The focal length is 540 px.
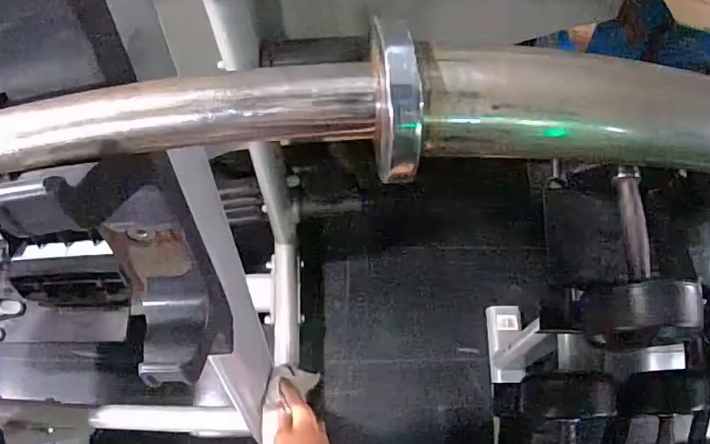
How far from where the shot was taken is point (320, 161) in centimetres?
130.1

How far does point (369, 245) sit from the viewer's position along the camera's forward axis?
150.4 centimetres

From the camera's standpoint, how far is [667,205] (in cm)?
66.8

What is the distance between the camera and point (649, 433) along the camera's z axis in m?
0.806
